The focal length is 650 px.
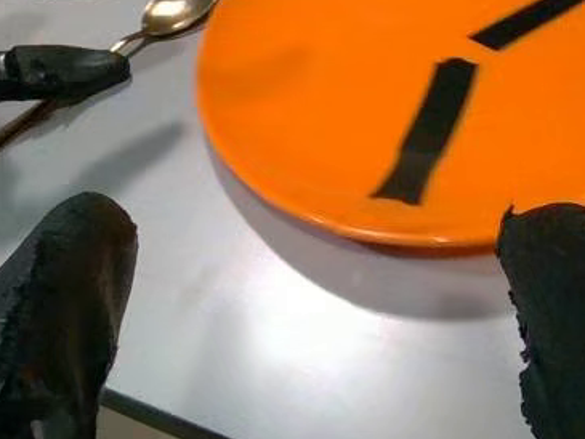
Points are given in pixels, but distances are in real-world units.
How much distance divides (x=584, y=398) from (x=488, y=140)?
0.18 m

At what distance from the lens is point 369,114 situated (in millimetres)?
265

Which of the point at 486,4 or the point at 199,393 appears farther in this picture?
the point at 486,4

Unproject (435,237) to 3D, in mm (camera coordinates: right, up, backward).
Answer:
(45, -6, -208)

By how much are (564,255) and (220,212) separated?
182 mm

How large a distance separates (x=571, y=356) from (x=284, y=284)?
0.15 meters

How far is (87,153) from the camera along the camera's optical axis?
0.981ft

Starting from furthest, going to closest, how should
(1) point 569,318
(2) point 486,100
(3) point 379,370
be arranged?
(2) point 486,100, (3) point 379,370, (1) point 569,318

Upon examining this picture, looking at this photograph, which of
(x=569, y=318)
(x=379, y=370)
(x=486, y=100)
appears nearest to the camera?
(x=569, y=318)

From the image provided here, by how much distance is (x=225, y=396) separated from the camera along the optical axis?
0.21m

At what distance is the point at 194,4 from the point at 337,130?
0.470 feet

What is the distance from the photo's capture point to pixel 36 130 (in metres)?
0.32

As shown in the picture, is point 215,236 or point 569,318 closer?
point 569,318

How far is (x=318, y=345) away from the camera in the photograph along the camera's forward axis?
0.21m

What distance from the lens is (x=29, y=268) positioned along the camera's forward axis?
0.07 meters

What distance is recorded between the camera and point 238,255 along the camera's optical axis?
9.43 inches

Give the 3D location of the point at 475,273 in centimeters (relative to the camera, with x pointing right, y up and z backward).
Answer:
(5.9, -1.7, -21.3)

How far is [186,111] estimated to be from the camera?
0.996 feet

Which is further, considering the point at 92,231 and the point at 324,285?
the point at 324,285

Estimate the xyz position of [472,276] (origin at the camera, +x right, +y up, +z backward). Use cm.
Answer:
(5.8, -1.8, -21.2)

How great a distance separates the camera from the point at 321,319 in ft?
0.71

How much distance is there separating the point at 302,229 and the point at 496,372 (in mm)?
84
